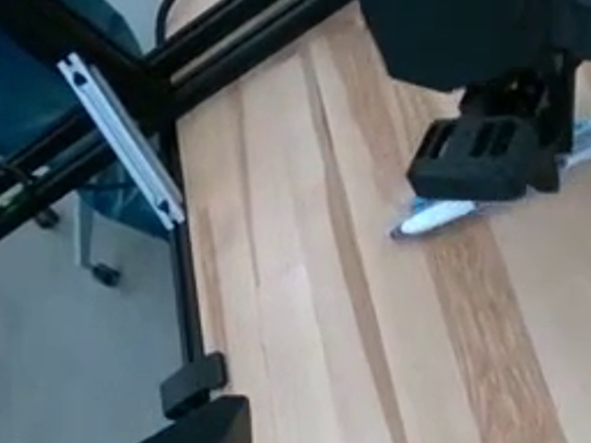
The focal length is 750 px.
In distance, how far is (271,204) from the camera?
0.577 meters

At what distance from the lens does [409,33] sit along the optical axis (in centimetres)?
26.2

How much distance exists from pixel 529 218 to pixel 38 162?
515 mm

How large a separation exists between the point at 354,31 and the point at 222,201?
6.64 inches

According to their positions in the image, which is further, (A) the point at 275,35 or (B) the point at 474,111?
(A) the point at 275,35

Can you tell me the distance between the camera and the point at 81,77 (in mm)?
623

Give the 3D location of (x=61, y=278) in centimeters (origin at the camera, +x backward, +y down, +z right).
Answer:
(-212.1, 15.9, -63.3)

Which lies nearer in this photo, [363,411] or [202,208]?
[363,411]

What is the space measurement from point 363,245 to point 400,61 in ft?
0.813

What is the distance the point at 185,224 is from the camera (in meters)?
0.626

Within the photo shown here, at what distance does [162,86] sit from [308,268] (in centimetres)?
24.4

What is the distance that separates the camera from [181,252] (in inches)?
24.22

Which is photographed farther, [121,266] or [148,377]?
[121,266]

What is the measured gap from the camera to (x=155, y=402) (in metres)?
1.718

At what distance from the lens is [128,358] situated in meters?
1.834

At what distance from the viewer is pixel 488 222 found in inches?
17.94

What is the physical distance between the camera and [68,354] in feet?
6.480

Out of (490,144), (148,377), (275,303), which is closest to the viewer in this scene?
(490,144)

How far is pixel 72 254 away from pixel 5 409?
44.7cm

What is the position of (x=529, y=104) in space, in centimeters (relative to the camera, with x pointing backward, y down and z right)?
(-33.7, -5.3, 10.6)

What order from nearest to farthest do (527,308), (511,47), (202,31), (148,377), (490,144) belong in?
(511,47), (490,144), (527,308), (202,31), (148,377)

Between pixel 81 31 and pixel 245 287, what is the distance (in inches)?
9.42

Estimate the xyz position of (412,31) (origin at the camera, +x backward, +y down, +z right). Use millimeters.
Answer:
(-261, -65, 40)
